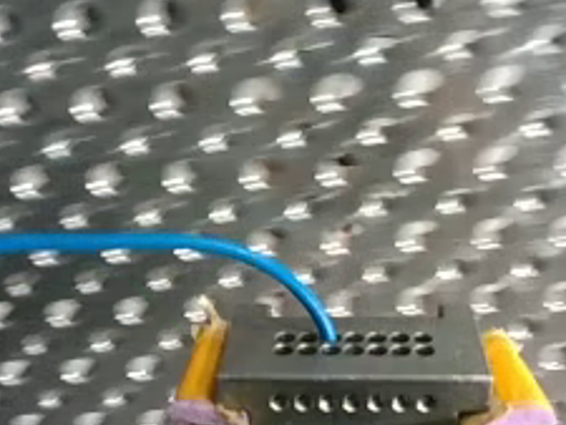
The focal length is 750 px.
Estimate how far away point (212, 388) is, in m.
0.126
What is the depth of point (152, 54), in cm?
18.3
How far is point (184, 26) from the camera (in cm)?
17.9
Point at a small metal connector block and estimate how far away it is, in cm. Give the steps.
Position in the image: (398, 378)
Endpoints: (222, 371), (489, 374)
Size in pixels = sqrt((489 - 222)^2 + (374 - 371)^2) = 267 px
Physical size: about 4.3 cm
Distance from the camera = focal length * physical size / size in pixels = 750 * 4.3 / 267 = 12.1 cm
